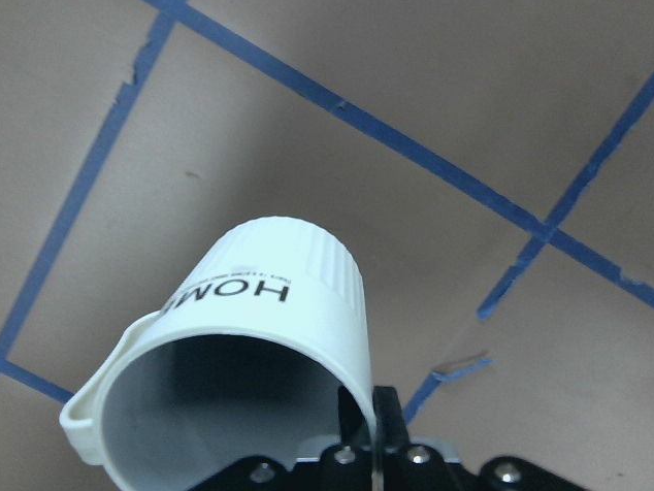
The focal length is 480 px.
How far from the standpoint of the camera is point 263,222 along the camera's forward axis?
18.6 centimetres

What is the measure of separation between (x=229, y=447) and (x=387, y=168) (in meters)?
0.164

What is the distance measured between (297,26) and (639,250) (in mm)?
233

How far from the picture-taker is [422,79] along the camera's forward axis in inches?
10.01

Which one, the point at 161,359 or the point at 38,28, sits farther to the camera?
the point at 38,28

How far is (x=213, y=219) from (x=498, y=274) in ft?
0.559

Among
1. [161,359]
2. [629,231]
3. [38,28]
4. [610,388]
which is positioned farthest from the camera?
[610,388]

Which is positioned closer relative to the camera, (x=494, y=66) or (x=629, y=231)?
(x=494, y=66)

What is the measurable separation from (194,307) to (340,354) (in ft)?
0.140

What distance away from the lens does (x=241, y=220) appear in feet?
0.897

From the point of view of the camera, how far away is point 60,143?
26.2cm

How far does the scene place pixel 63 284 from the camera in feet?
0.927

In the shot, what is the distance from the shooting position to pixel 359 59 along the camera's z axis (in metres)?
0.251

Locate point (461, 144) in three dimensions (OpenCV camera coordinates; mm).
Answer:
(74, -56, 263)

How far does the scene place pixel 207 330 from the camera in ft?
0.405

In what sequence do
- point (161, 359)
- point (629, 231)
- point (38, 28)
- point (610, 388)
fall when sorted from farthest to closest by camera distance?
point (610, 388)
point (629, 231)
point (38, 28)
point (161, 359)

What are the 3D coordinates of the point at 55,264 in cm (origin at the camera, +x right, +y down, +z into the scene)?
(-15.9, 1.1, 28.0)

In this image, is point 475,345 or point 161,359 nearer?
point 161,359

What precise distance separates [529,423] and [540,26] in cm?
23.9

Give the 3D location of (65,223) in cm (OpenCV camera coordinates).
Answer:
(-15.0, -1.3, 27.4)

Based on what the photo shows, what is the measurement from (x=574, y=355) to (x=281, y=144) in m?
0.220

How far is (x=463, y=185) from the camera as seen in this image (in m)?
0.269

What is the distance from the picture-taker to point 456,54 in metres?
0.251
